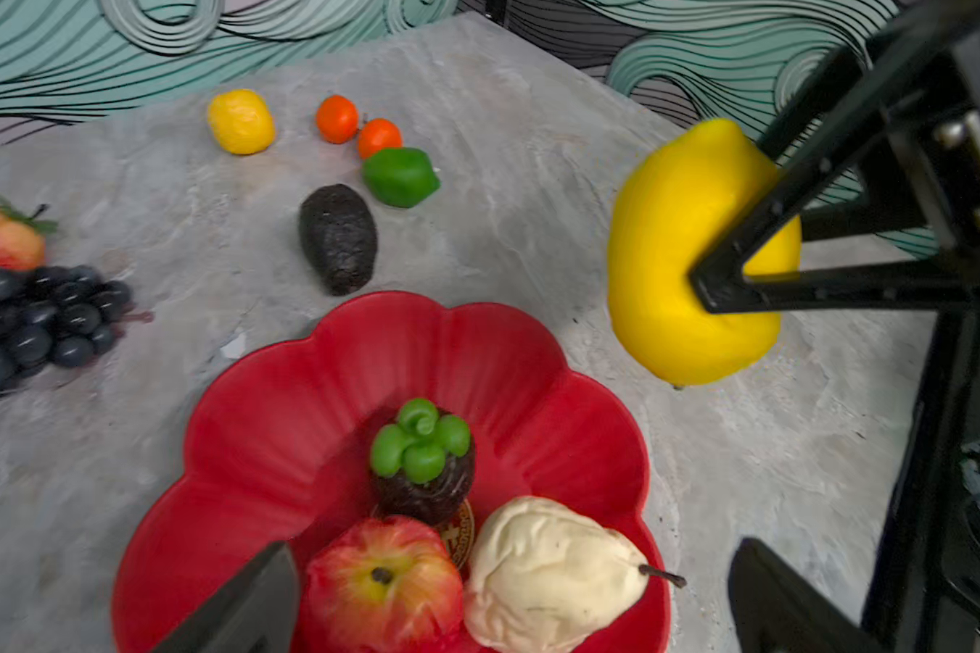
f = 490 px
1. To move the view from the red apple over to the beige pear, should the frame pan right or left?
right
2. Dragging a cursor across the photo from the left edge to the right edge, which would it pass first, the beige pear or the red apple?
the red apple
